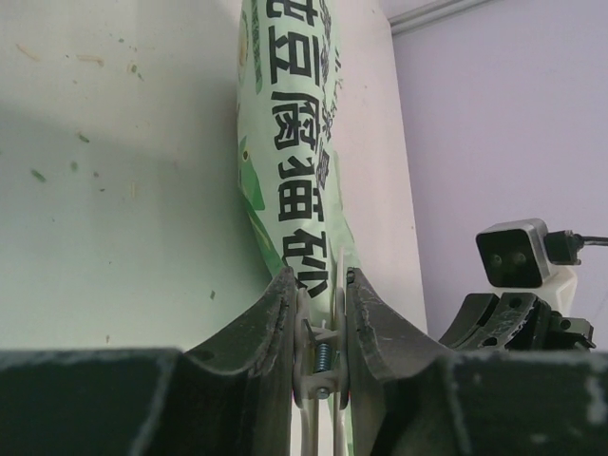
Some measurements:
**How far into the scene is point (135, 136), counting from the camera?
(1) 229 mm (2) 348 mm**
1

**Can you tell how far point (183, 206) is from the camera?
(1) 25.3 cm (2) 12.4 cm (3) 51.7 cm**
1

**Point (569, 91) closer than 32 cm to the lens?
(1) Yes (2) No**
2

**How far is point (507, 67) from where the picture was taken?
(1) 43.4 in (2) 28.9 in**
2

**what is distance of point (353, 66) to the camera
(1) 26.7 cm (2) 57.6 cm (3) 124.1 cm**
2

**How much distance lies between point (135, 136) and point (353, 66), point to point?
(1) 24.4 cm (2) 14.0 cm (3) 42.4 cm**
3

